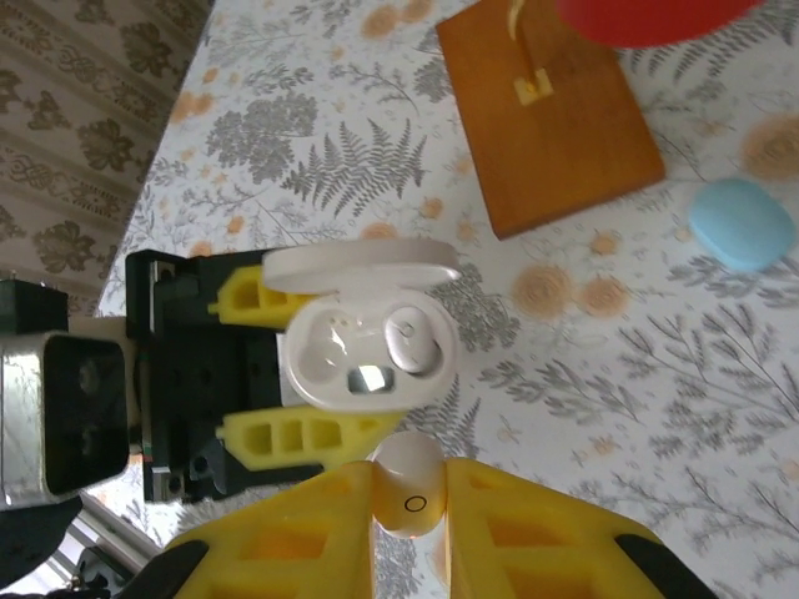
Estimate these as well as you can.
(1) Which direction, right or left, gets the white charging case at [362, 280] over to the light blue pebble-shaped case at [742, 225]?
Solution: right
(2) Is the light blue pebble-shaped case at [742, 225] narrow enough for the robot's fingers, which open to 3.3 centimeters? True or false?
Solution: false
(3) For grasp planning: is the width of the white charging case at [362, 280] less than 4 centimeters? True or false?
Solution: false
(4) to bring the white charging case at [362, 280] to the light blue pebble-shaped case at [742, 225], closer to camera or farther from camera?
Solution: farther
